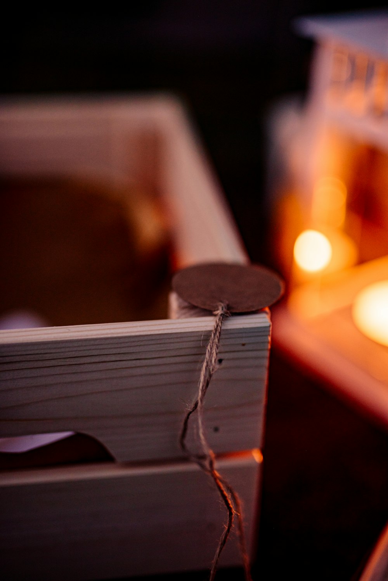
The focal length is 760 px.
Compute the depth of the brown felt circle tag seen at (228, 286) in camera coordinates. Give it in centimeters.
34.6
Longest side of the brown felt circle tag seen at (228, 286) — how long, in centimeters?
5.0
